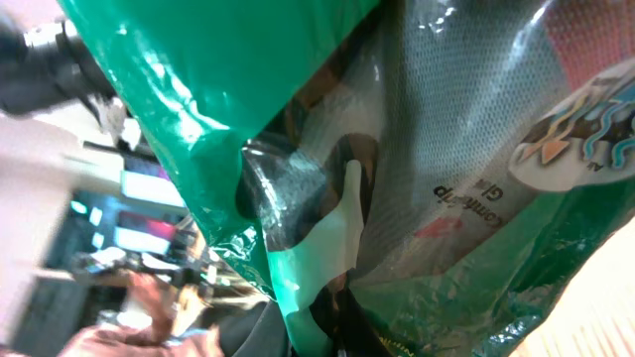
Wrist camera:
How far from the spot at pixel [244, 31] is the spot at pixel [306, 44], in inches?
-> 0.5 inches
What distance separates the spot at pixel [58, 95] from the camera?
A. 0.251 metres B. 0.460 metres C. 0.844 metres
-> A. 0.251 metres
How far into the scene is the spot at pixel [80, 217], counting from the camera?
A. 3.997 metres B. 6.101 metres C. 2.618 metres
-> C. 2.618 metres
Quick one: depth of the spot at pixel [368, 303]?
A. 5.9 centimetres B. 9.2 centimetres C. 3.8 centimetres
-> B. 9.2 centimetres
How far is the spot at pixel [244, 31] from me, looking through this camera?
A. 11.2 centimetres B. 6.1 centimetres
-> B. 6.1 centimetres
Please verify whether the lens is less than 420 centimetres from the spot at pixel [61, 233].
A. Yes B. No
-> A. Yes
